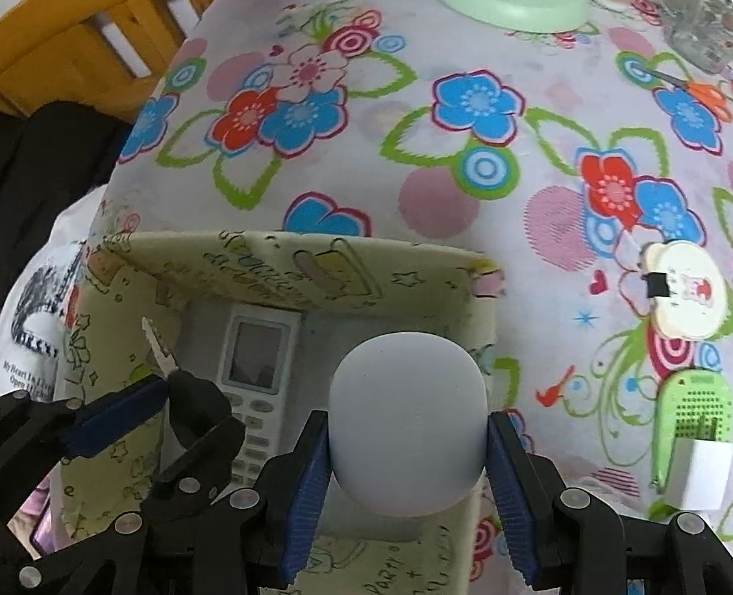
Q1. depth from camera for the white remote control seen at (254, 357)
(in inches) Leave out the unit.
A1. 8.5

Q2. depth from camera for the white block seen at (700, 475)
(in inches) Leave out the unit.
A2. 6.2

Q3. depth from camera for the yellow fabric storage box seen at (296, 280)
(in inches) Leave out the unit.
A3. 7.2

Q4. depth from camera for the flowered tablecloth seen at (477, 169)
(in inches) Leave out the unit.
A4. 10.3

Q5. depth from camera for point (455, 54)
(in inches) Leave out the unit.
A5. 11.7

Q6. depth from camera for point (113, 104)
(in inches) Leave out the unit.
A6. 25.8

